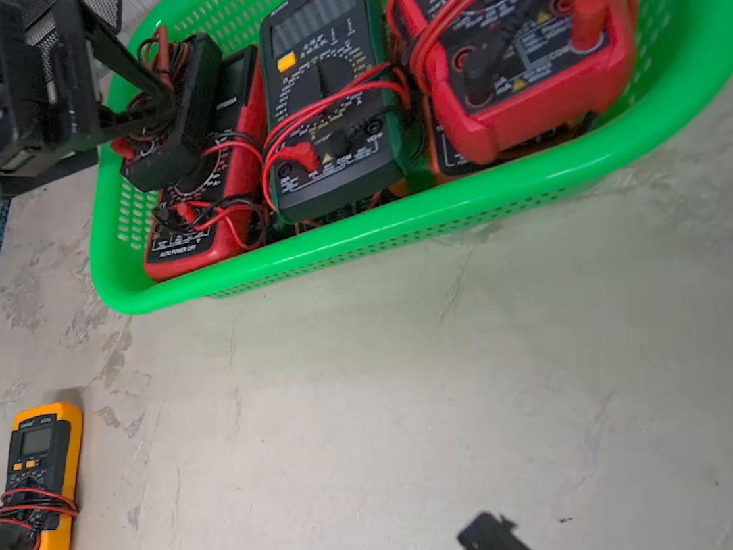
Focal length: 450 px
how far apart the larger red multimeter at pixel [523, 56] and the point at [650, 438]
a: 0.175 m b: 0.116 m
Answer: a
Estimate depth: the larger red multimeter at pixel [523, 56].
a: 2.298 m b: 0.484 m c: 1.055 m d: 0.222 m
Answer: d
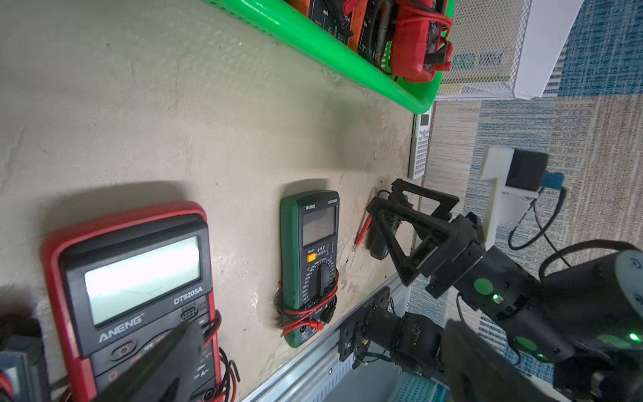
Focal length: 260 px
how far apart the red multimeter at pixel [129, 284] and the point at [204, 28]
a: 0.251 m b: 0.173 m
Answer: b
Estimate depth: the red multimeter at pixel [129, 284].
a: 0.303 m b: 0.155 m
Answer: b
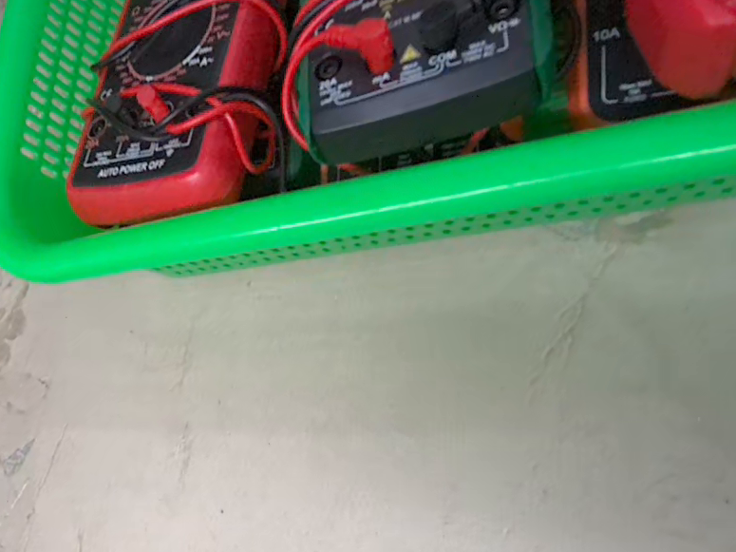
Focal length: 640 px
how far apart the point at [102, 320] and the point at [369, 134]
a: 0.206 m b: 0.415 m
Answer: a
Estimate depth: the point at [369, 134].
a: 0.228 m b: 0.148 m
Answer: a
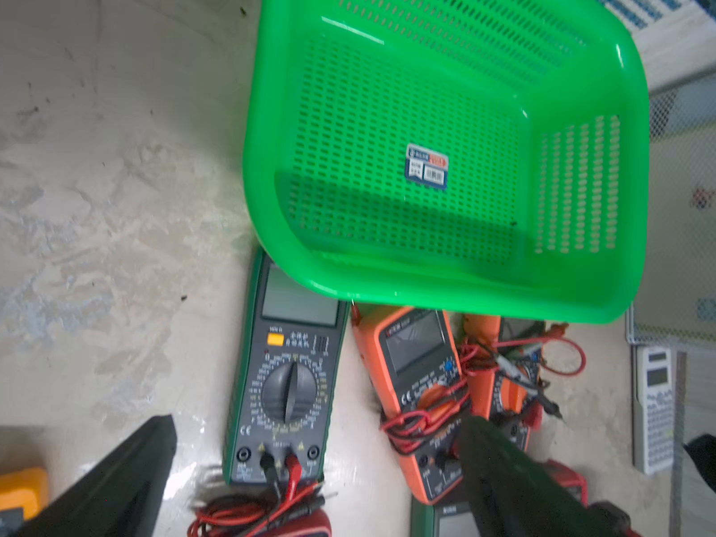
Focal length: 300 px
how far apart the point at [407, 208] and the green multimeter at pixel [289, 372]
a: 0.114 m b: 0.451 m c: 0.285 m d: 0.180 m
Answer: d
Estimate depth: the green multimeter at pixel [289, 372].
a: 0.226 m b: 0.328 m
Answer: a
